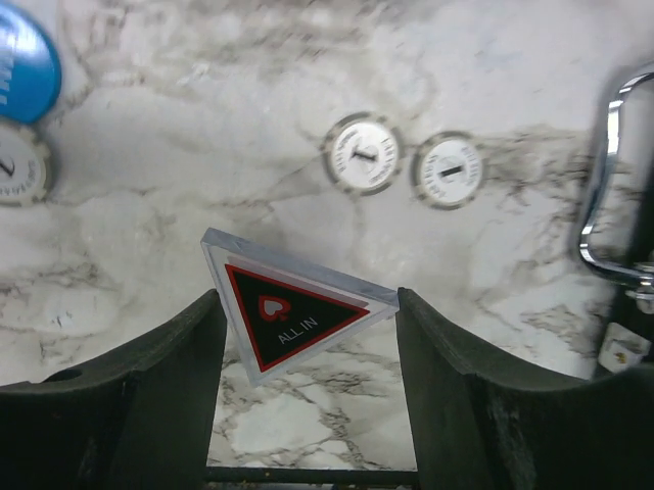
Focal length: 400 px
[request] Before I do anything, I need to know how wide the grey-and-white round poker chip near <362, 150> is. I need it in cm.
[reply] 4.0
